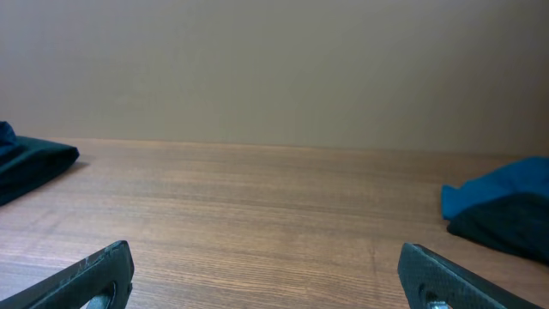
depth of the dark fabric at (506, 223)
Answer in a sentence.

The dark fabric at (506, 223) lies at roughly 34.2 cm from the camera.

